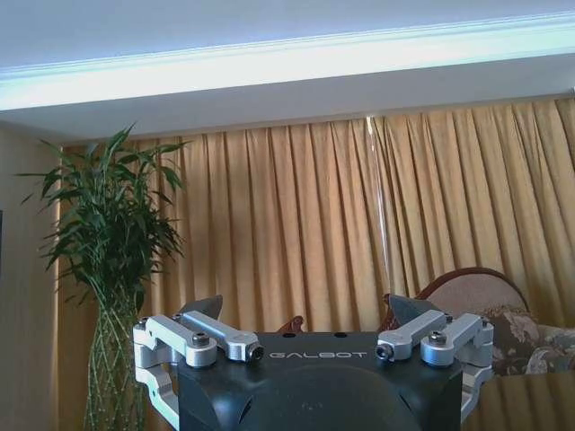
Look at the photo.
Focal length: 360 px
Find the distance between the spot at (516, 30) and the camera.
It's 2.08m away.

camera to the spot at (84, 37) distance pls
The depth is 1.90m.

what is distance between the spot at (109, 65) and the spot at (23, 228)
roughly 1.26m

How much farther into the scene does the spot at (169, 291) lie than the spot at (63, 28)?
The spot at (169, 291) is 0.85m farther back.

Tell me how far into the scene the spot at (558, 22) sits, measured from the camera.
About 2.08m.

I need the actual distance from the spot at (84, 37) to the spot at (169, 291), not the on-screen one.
Roughly 1.73m in a straight line.

